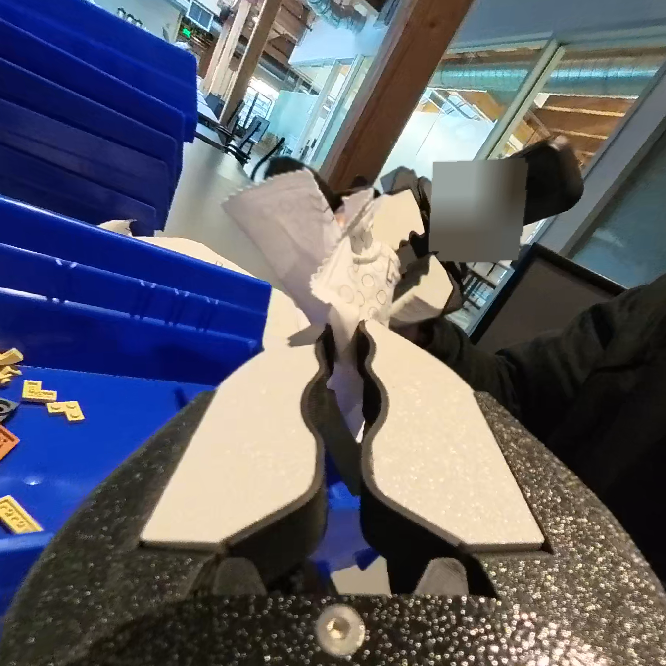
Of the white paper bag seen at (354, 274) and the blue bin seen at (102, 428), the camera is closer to the white paper bag.
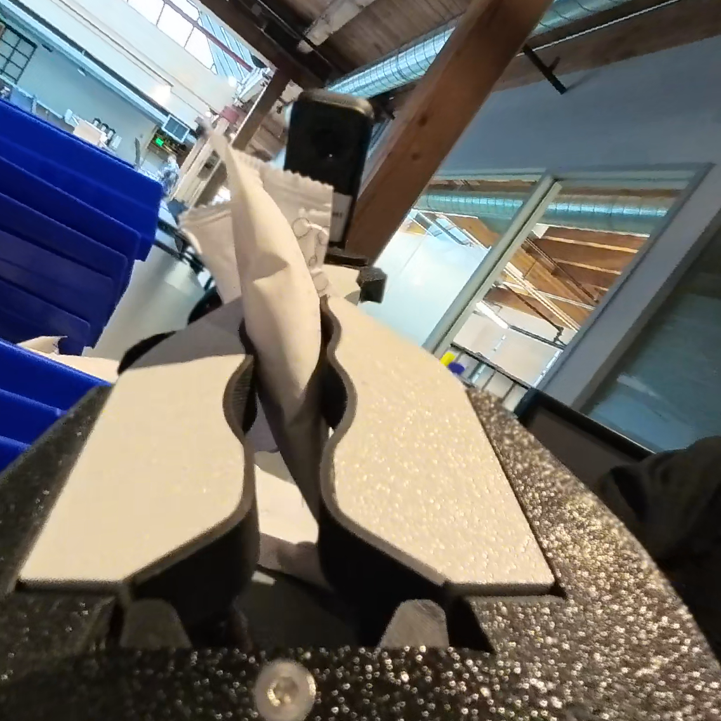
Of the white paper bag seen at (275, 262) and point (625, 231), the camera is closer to the white paper bag seen at (275, 262).
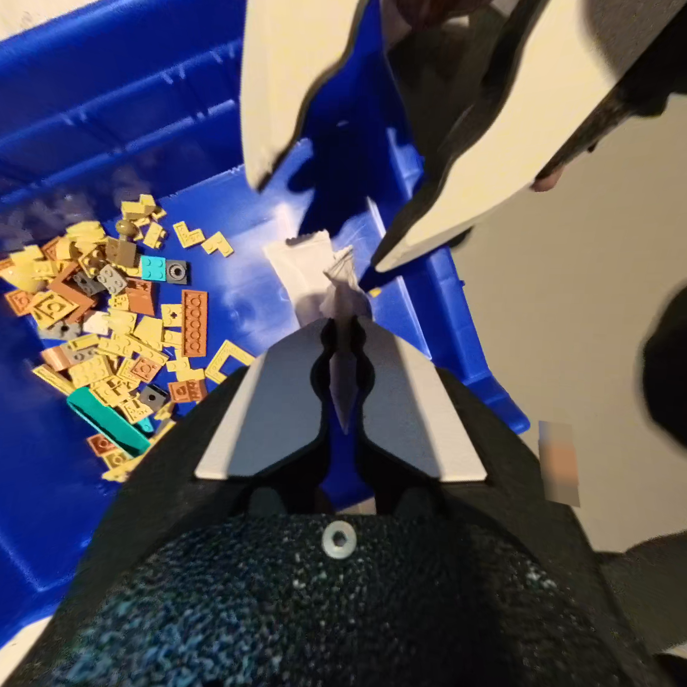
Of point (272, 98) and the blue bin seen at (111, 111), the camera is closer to point (272, 98).
